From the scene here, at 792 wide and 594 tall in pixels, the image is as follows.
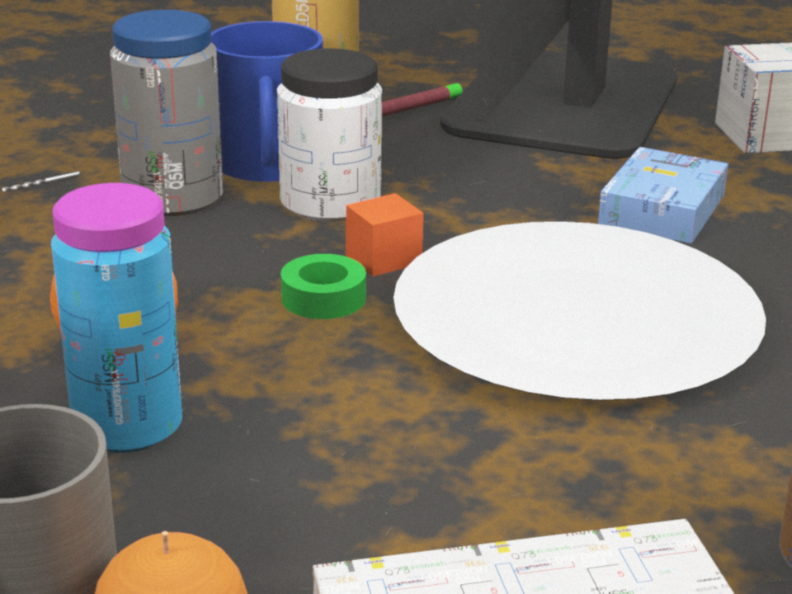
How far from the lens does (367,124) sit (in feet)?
3.288

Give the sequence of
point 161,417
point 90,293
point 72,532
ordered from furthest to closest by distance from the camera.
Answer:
point 161,417 → point 90,293 → point 72,532

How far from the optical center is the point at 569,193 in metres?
1.081

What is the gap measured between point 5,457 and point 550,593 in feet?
0.842

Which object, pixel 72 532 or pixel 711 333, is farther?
pixel 711 333

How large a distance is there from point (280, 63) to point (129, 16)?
0.375 feet

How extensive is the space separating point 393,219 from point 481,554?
0.358 m

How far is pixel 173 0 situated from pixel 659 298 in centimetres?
77.4

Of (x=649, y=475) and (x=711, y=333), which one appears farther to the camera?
(x=711, y=333)

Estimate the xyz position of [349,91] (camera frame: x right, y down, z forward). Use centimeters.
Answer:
(-3.2, -14.2, 98.4)

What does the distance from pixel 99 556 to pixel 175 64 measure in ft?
1.461

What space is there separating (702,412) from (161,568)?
355 millimetres

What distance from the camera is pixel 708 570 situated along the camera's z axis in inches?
24.58

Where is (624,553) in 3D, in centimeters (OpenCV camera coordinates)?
(10.2, 11.4, 63.4)

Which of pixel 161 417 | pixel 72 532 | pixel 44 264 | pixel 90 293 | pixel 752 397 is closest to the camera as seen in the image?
pixel 72 532

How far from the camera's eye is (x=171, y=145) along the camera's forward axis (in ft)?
3.293

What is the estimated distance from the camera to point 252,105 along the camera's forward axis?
1064 mm

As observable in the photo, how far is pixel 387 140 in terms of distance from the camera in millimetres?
1170

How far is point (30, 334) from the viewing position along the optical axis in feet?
2.894

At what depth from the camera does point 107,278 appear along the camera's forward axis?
71.4 centimetres

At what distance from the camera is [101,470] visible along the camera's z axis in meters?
0.616

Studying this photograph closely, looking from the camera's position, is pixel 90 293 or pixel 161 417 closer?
pixel 90 293

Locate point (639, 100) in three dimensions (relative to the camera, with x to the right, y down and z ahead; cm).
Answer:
(21.1, -17.0, 123.2)
